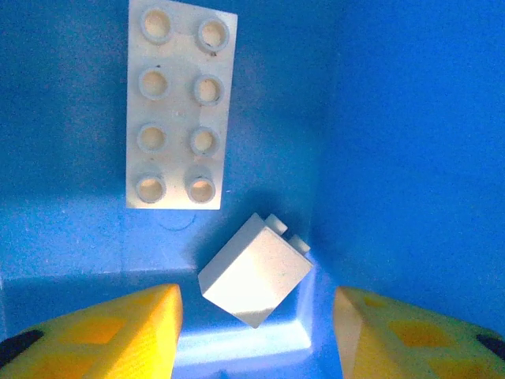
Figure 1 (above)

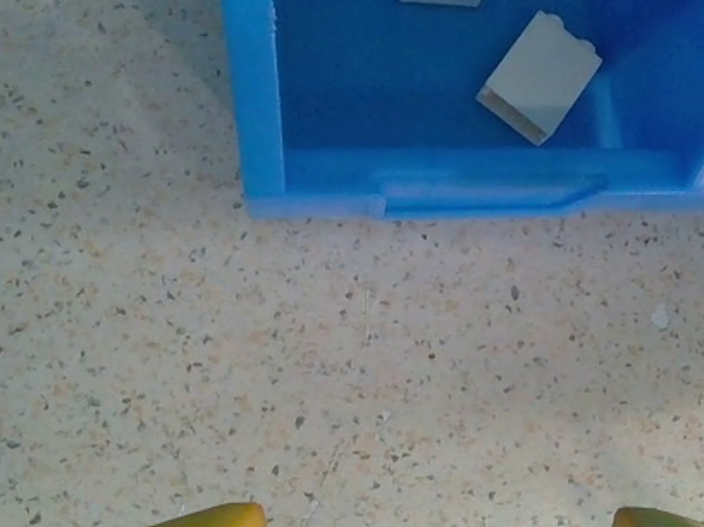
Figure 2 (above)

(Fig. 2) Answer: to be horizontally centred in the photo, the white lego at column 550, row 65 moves left.
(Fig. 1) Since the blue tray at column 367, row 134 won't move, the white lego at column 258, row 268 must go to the right in the image to meet it.
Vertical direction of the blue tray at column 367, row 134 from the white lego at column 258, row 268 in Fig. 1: up
